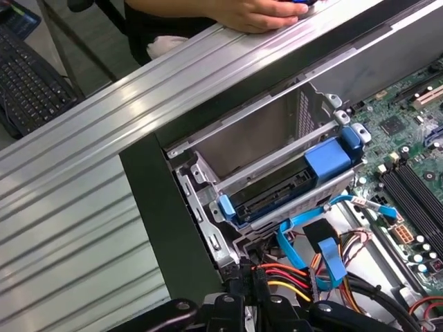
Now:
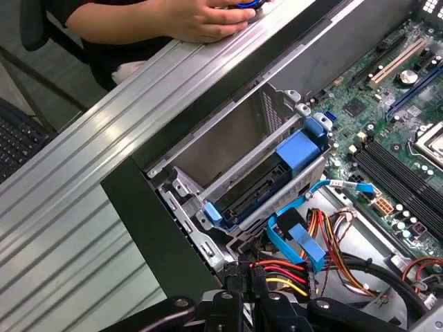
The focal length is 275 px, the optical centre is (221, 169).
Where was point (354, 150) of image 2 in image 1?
[384, 170]
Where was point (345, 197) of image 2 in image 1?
[363, 217]
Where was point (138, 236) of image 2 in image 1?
[146, 215]
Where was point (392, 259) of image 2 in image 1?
[400, 291]
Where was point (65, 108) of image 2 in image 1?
[97, 76]
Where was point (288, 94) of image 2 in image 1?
[328, 98]
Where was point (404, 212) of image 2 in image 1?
[424, 245]
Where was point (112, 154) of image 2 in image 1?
[133, 129]
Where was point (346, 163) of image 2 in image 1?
[371, 182]
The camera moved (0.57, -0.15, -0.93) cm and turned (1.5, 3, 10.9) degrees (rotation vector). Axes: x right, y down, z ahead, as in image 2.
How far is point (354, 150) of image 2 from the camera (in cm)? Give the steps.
Same point in image 1: (384, 170)
Lens distortion: small
Without the rotation = (384, 170) rotated by (-1.5, -3, -10.9) degrees = (363, 148)
Parallax in x = 363 - 354 = 9 px, too small to triangulate
Estimated depth: about 32.4 cm
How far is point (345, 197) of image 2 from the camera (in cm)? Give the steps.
Same point in image 1: (363, 217)
Lens distortion: small
Without the rotation = (363, 217) rotated by (-1.5, -3, -10.9) degrees = (353, 197)
Parallax in x = 353 - 345 = 8 px, too small to triangulate
Estimated depth: about 34.0 cm
